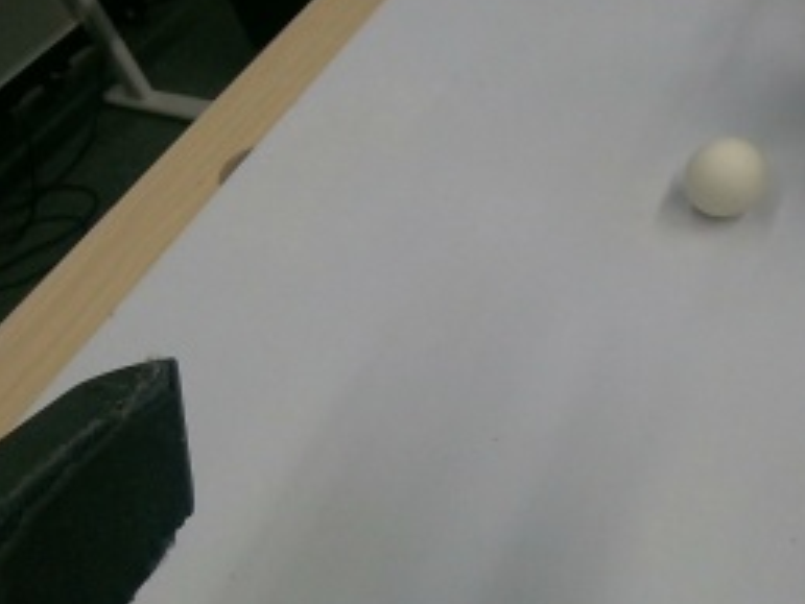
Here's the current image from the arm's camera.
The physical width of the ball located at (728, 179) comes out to 0.039 m.
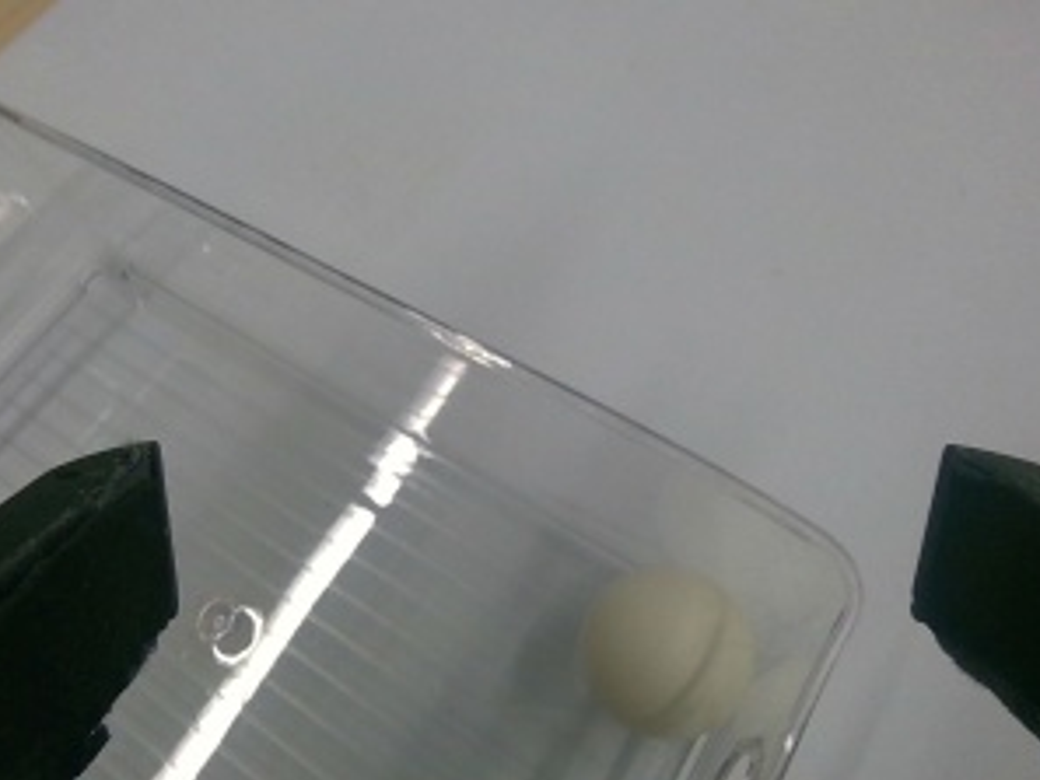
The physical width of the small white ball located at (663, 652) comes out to 0.037 m.
